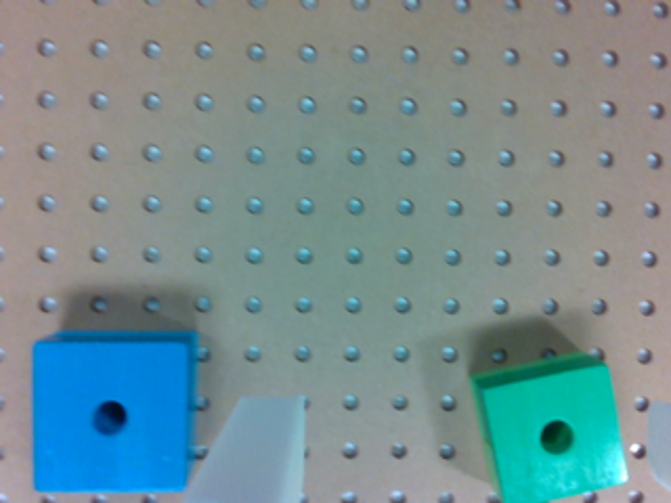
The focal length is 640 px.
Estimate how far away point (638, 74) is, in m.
0.33
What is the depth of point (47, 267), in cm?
32.1
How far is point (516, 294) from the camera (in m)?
0.33
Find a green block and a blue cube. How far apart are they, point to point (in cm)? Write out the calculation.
Green block: at (546, 411), depth ≈ 30.3 cm
Blue cube: at (116, 392), depth ≈ 29.5 cm
Gap in the image plane ≈ 19.9 cm
Depth gap = 30.3 - 29.5 = 0.8 cm
Straight-line distance = sqrt(gap in the image plane^2 + depth gap^2) = sqrt(19.9^2 + 0.8^2) = 19.9 cm
